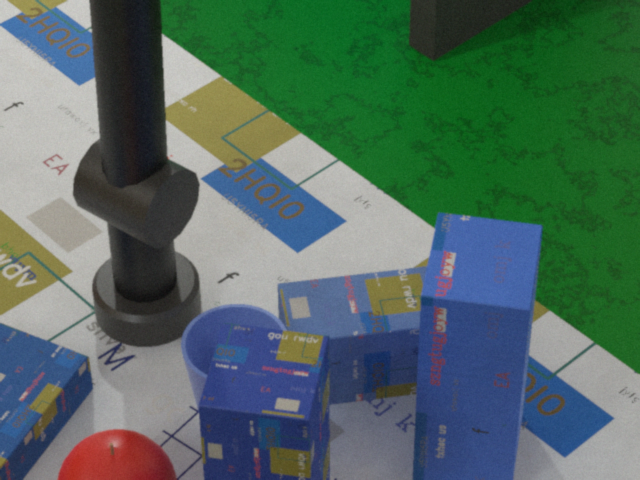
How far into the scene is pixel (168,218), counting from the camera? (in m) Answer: 1.37
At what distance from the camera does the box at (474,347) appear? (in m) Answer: 1.24
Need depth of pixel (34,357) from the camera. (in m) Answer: 1.39
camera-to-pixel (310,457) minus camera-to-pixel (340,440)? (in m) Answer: -0.22
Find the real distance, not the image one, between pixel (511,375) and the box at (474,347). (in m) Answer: 0.03
